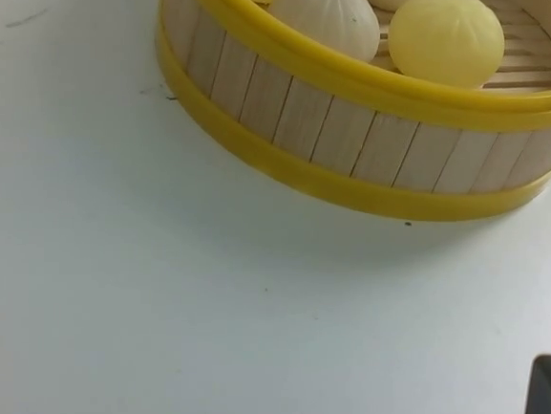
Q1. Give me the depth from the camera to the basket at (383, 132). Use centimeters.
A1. The camera is 34.9 cm from the basket at (383, 132).

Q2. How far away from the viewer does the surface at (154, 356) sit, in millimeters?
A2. Approximately 294 mm.

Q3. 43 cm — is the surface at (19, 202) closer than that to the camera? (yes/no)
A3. yes

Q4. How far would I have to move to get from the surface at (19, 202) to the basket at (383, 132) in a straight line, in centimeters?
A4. I'd say 14.5 cm.

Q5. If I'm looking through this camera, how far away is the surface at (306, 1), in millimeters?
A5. Roughly 376 mm from the viewpoint.

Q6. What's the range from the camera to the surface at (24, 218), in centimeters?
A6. 32.4 cm.

